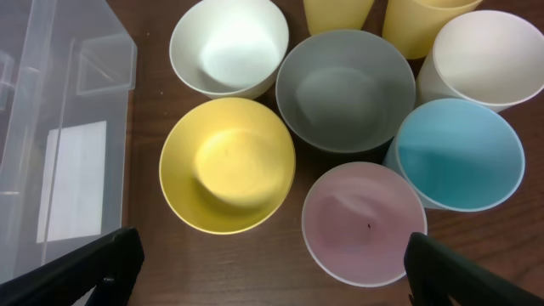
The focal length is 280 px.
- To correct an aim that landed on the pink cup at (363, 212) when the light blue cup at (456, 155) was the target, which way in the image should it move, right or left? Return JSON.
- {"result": "right"}
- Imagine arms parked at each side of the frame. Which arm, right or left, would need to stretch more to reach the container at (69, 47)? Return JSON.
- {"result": "right"}
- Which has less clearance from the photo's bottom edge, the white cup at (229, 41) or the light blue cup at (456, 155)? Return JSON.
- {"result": "the light blue cup"}
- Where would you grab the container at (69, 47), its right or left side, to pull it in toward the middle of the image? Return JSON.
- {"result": "right"}
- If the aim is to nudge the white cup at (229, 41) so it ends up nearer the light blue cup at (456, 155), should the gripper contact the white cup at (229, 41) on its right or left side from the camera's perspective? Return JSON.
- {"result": "left"}
